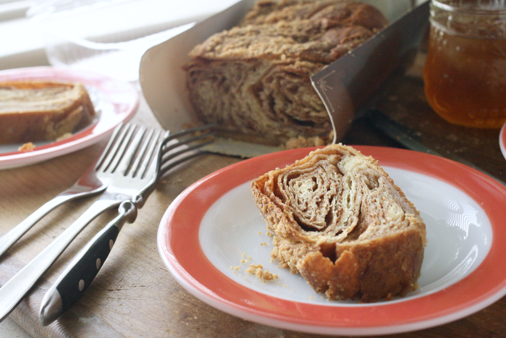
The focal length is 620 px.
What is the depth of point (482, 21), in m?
0.380
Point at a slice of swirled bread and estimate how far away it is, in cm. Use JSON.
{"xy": [342, 224], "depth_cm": 28.9}
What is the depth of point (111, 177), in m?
0.390
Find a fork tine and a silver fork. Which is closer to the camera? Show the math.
Fork tine: at (188, 131), depth ≈ 43.8 cm
Silver fork: at (111, 231), depth ≈ 31.2 cm
Comparison: 31.2 < 43.8
Closer to the camera: silver fork
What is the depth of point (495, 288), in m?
0.248
